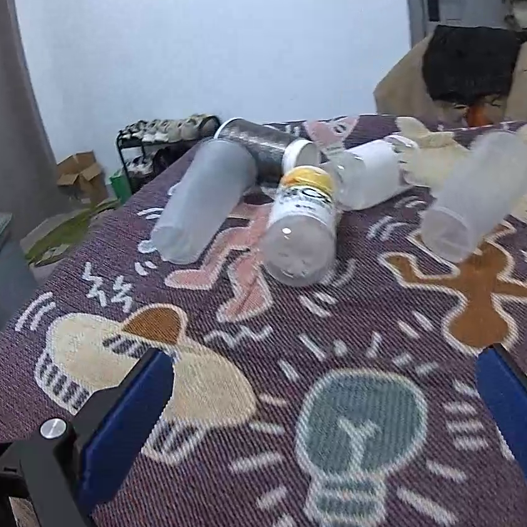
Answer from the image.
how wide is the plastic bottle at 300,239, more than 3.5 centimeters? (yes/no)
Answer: Yes
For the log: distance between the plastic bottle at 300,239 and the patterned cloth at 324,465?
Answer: About 0.177 meters.
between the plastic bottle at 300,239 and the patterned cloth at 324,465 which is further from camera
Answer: Looks like the plastic bottle.
